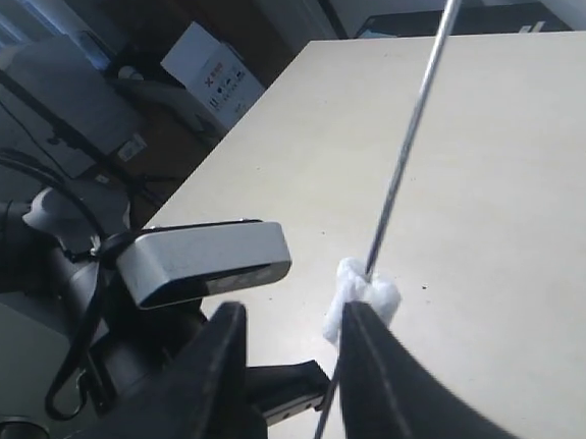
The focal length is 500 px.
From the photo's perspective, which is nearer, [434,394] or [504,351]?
[434,394]

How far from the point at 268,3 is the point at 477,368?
182.1 centimetres

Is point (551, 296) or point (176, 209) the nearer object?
point (551, 296)

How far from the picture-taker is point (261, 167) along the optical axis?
2.770 feet

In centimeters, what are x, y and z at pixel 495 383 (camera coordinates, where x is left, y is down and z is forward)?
(-16.4, 13.2, 41.3)

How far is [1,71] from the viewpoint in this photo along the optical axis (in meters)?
1.431

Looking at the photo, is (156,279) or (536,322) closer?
(156,279)

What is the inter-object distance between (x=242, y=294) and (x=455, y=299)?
0.948 ft

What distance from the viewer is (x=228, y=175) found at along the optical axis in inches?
35.22

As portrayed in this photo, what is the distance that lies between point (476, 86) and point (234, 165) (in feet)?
1.416

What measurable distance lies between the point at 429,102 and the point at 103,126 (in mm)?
1524

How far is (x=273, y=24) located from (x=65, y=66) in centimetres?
81.7

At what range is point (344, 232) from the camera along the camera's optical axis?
625 millimetres

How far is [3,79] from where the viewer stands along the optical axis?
143.7cm

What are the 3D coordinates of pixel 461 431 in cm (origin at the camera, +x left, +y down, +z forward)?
(-2.3, 2.9, 6.9)

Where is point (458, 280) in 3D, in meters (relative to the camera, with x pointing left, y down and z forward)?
(-0.161, 0.059, 0.491)

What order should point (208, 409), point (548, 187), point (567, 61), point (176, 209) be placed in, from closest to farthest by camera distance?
point (208, 409) → point (548, 187) → point (567, 61) → point (176, 209)

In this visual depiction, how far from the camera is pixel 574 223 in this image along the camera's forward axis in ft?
1.510

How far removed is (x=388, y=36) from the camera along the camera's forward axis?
129.5cm

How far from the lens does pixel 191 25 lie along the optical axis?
5.538 ft

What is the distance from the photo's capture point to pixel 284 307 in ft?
1.985

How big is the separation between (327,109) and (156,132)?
1.323 meters

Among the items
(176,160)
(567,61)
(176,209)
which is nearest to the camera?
(567,61)
